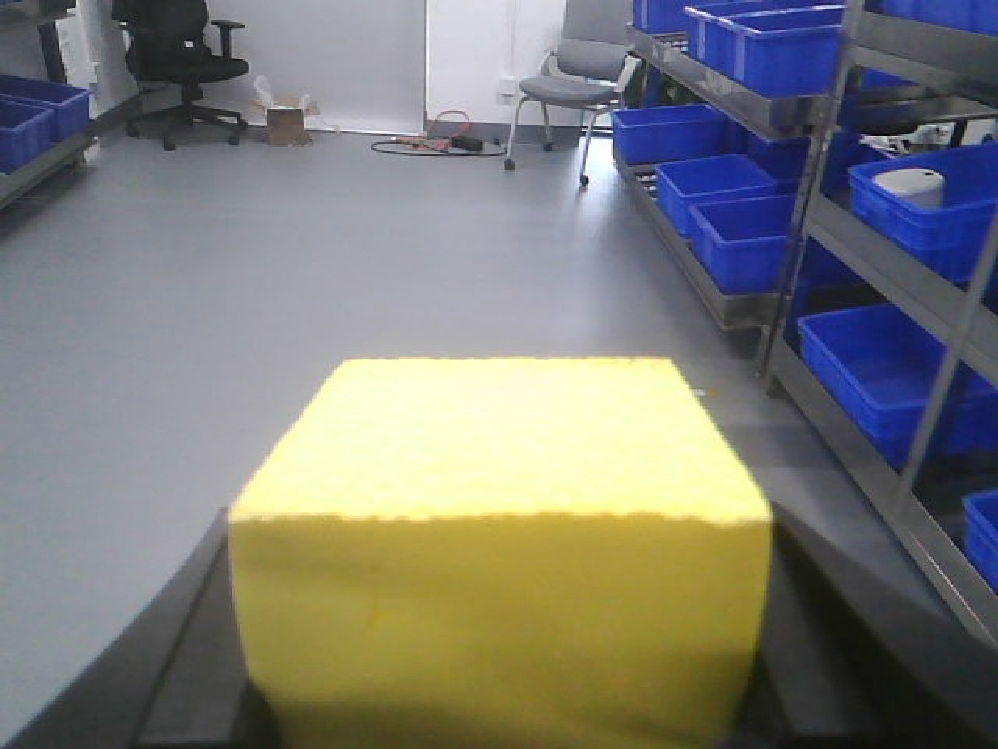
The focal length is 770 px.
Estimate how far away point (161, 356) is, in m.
2.133
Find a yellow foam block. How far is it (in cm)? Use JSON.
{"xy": [499, 470], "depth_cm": 8.1}
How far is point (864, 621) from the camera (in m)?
0.078
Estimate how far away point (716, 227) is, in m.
2.409
